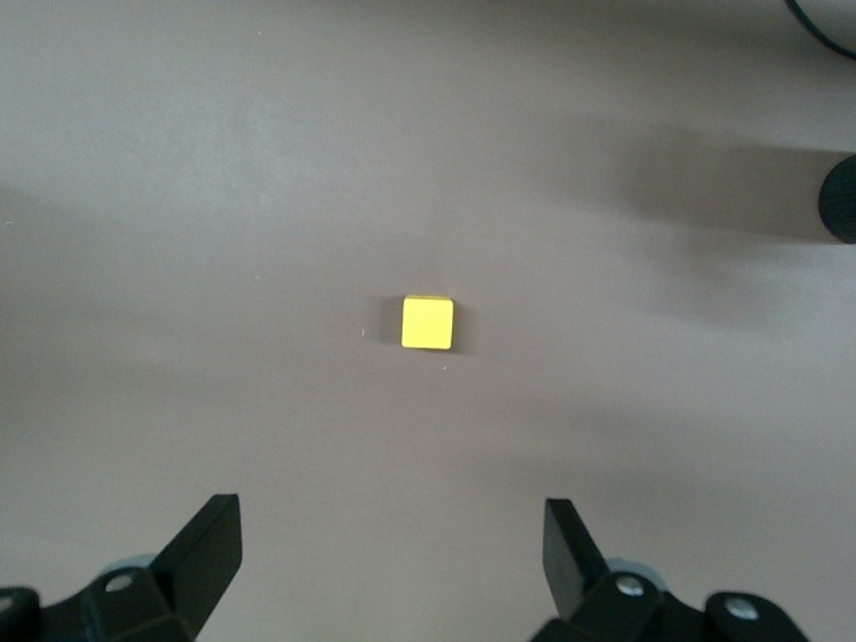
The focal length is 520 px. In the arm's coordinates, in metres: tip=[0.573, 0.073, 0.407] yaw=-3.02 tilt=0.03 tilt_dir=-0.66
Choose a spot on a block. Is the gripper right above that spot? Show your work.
Block: at (430, 324)
Spot straight below the gripper: (426, 349)
Gap right in the picture ≈ 0.004 m
Gap up in the picture ≈ 0.025 m
Picture right, in the arm's axes = (cos(yaw), sin(yaw)) = (cos(-3.02), sin(-3.02)) = (-0.993, -0.121)
Picture up, in the arm's axes = (-sin(yaw), cos(yaw)) = (0.121, -0.993)
Move = gap right × picture right + gap up × picture up = 0.004 × (-0.993, -0.121) + 0.025 × (0.121, -0.993) = (-0.001, -0.025) m
Target = tip + move = (0.573, 0.073) + (-0.001, -0.025) = (0.572, 0.048) m
Length of the move = √((-0.001)² + (-0.025)²) = 0.025 m
Lined up (within 0.02 m)? 0.025 ≥ 0.02, so no
